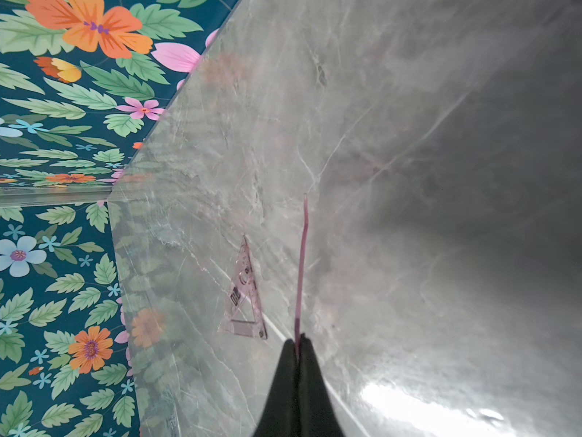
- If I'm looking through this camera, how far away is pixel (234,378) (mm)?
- 247 millimeters
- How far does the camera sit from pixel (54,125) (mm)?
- 339 millimeters
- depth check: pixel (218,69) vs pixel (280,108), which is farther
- pixel (218,69)
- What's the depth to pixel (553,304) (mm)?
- 83 millimeters
